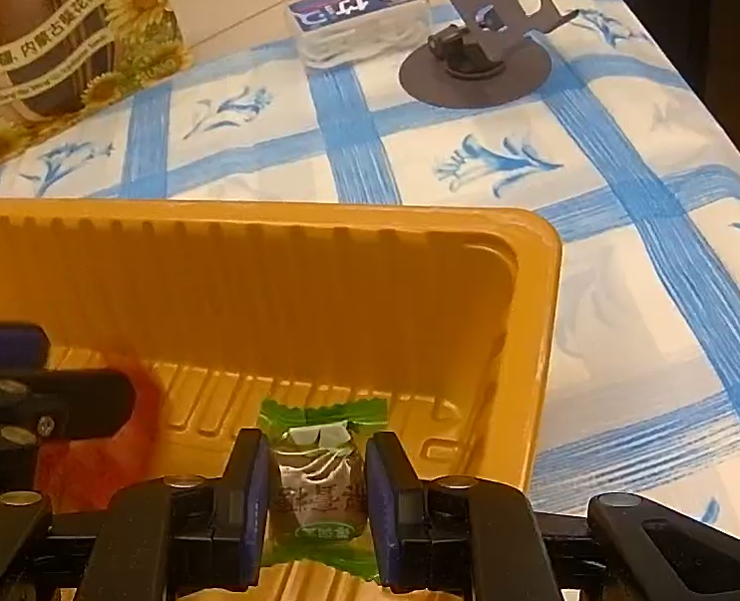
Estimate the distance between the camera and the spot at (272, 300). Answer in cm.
From where the picture was taken, the spot at (272, 300) is about 26.0 cm away.
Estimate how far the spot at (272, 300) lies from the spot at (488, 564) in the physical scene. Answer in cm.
A string stretched from the spot at (488, 564) to the spot at (272, 300) would measure 19.1 cm.
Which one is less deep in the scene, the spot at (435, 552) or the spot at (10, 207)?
In the depth comparison of the spot at (435, 552) and the spot at (10, 207), the closer one is the spot at (435, 552).
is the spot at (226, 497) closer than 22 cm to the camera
Yep
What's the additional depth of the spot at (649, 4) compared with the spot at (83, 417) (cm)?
From the viewpoint, the spot at (649, 4) is farther than the spot at (83, 417) by approximately 66.2 cm.
